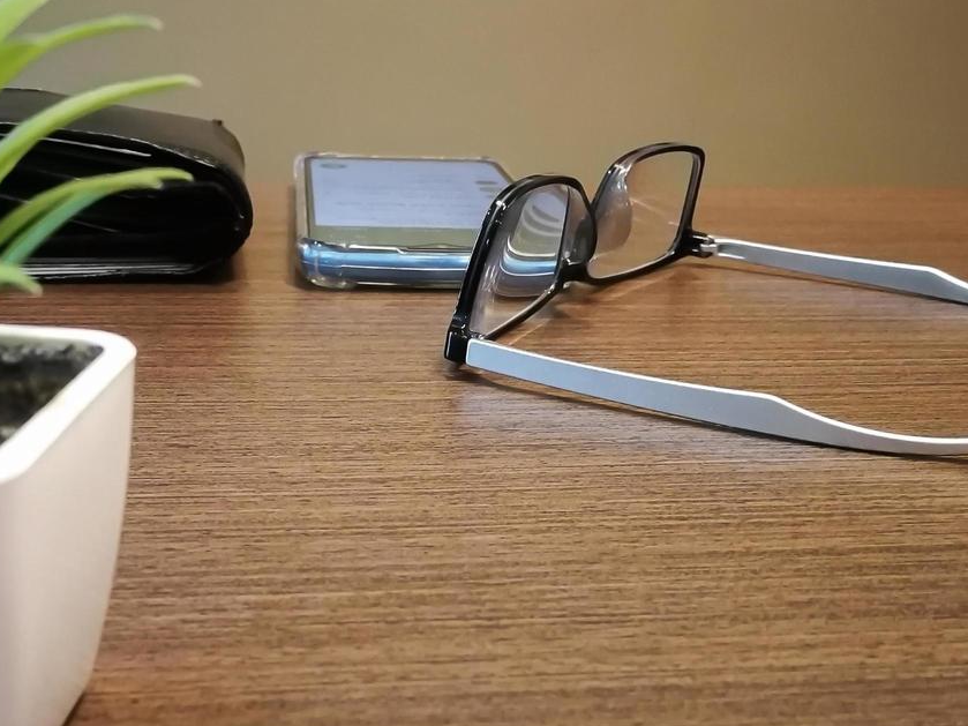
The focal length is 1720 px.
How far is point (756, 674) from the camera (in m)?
0.391
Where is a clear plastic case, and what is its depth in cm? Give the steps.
Pixel: (374, 254)
Opposite edges: (298, 229), (470, 256)
Apparent span = √((470 - 298)² + (256 - 229)²) = 174 px
Actual span ≈ 6.0 cm
Distance from the camera = focal length · actual span / apparent span = 1720 · 6.0 / 174 = 59.3 cm
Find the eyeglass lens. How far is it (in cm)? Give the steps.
Pixel: (525, 256)
Opposite edges: (480, 335), (565, 186)
Apparent span = √((565 - 480)² + (335 - 186)²) = 172 px
Actual span ≈ 5.8 cm
Distance from the camera = focal length · actual span / apparent span = 1720 · 5.8 / 172 = 58.0 cm
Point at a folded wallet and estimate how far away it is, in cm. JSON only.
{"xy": [126, 215], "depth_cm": 58.3}
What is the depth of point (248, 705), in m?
0.377
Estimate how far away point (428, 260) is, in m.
0.597
